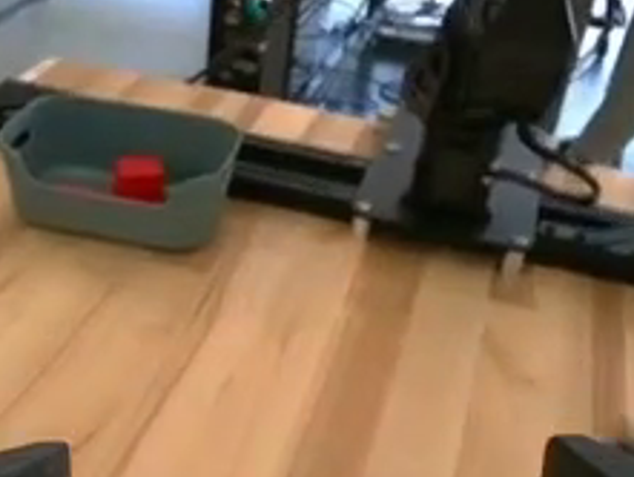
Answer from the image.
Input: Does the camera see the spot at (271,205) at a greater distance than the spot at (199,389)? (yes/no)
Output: yes
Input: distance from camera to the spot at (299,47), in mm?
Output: Approximately 2163 mm.
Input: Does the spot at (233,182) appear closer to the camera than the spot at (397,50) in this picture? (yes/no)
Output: yes
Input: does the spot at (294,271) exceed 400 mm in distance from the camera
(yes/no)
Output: yes
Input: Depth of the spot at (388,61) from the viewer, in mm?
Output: The depth is 2873 mm.
